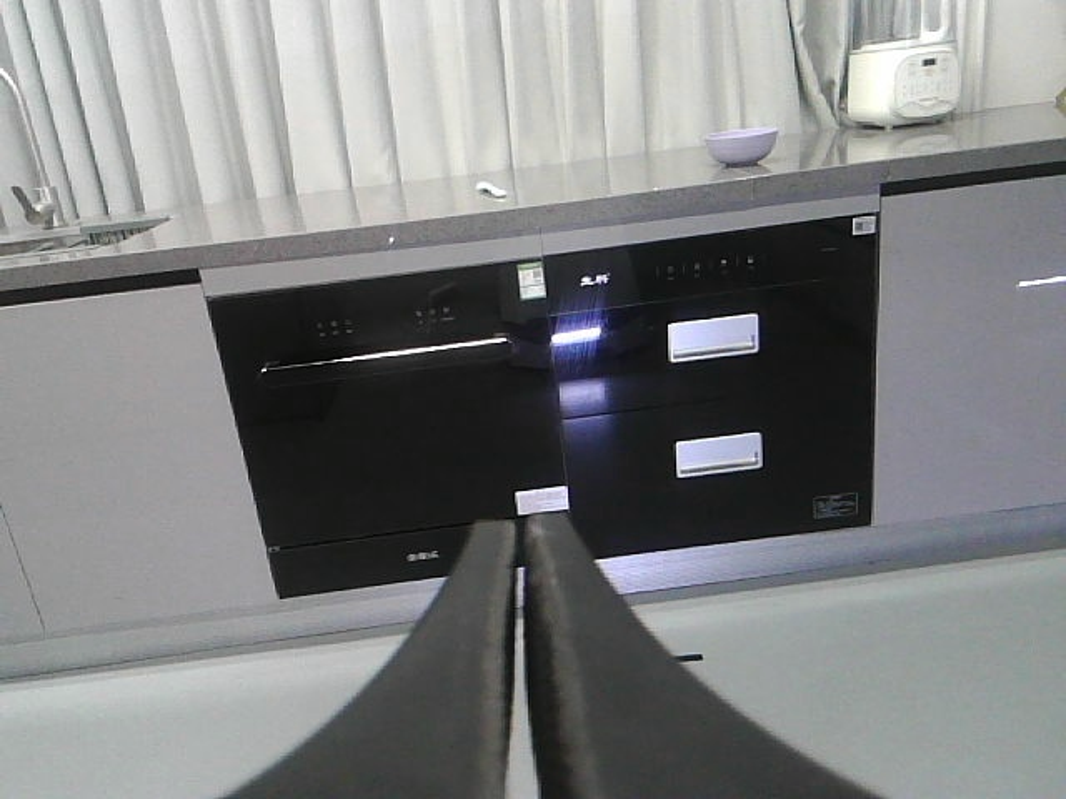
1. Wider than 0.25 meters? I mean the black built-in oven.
Yes.
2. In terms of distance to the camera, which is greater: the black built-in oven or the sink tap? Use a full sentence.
Given the black built-in oven and the sink tap, the farther one from the lens is the sink tap.
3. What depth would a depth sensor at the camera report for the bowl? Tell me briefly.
The depth of the bowl is 1.49 meters.
